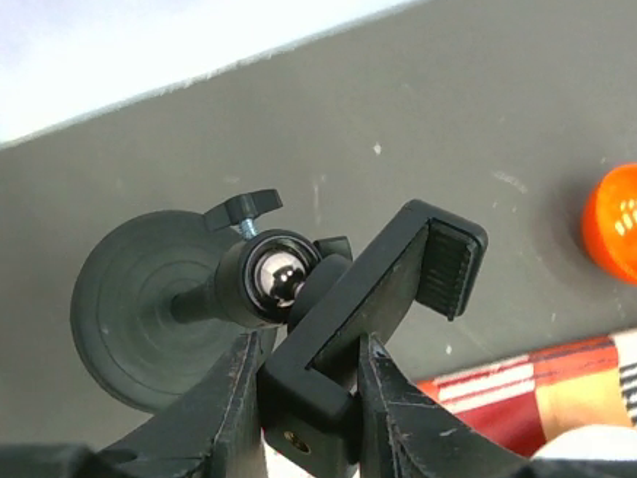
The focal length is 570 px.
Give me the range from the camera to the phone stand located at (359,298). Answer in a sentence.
The camera is separated from the phone stand located at (359,298) by 135 mm.
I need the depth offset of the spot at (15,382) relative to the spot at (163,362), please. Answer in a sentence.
The front-to-back separation from the spot at (163,362) back to the spot at (15,382) is 83 mm.
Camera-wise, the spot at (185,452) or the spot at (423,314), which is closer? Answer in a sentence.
Between the spot at (423,314) and the spot at (185,452), the nearer to the camera turns out to be the spot at (185,452).
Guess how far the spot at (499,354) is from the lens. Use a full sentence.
The distance between the camera and the spot at (499,354) comes out to 488 mm.
